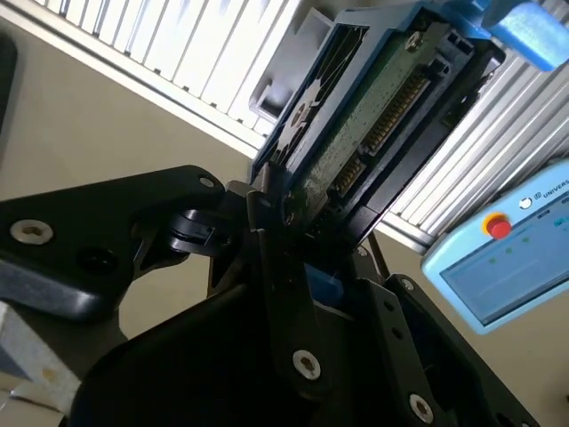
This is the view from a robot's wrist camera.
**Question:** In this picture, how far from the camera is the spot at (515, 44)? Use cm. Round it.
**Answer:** Around 8cm

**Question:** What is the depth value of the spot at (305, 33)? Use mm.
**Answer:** Around 416mm

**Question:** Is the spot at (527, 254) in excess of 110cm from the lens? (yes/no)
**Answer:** No

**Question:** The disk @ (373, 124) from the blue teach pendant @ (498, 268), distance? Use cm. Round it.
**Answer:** Around 55cm

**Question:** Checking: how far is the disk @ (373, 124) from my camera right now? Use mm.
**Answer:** Around 110mm

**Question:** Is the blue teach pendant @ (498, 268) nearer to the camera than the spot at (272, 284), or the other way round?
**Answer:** The spot at (272, 284)

